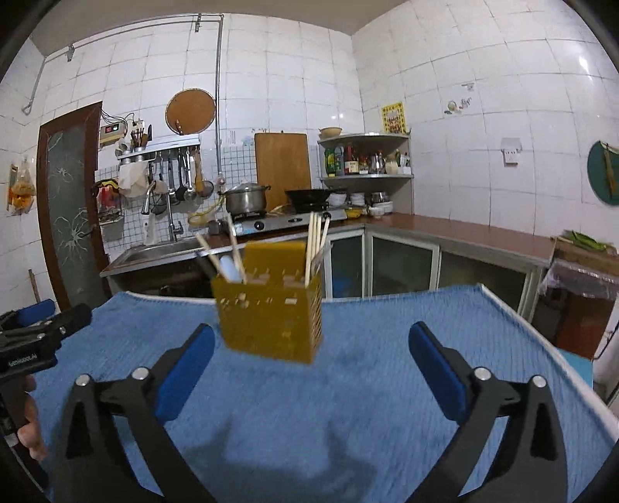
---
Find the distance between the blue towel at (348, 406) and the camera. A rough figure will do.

It's roughly 242 millimeters from the lens.

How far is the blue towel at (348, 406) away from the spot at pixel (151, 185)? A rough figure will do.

Best guess: 1399 millimeters.

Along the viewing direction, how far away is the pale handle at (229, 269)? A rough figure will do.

Roughly 367 millimeters.

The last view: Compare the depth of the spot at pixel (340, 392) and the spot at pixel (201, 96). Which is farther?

The spot at pixel (201, 96) is deeper.

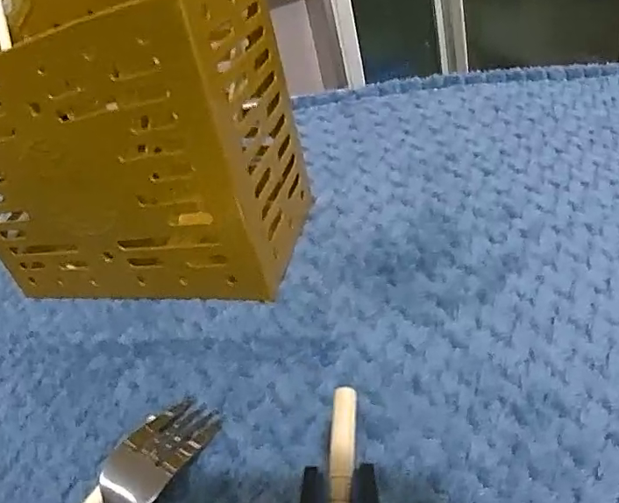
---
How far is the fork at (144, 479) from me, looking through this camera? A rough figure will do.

About 152 millimeters from the camera.

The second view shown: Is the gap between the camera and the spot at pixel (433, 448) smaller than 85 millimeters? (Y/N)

N.

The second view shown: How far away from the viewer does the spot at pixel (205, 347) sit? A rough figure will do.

I'd say 208 millimeters.

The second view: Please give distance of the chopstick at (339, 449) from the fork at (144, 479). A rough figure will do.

Somewhere around 68 millimeters.

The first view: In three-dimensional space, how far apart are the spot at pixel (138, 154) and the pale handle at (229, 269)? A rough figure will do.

Somewhere around 1400 millimeters.

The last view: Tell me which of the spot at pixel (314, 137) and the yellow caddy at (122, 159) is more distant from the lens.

The spot at pixel (314, 137), it's more distant.

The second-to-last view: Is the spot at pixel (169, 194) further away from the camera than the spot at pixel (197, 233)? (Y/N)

N.

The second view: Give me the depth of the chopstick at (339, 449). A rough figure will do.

The camera is 128 millimeters from the chopstick at (339, 449).

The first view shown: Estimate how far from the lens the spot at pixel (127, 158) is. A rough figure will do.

It's roughly 1095 millimeters from the lens.

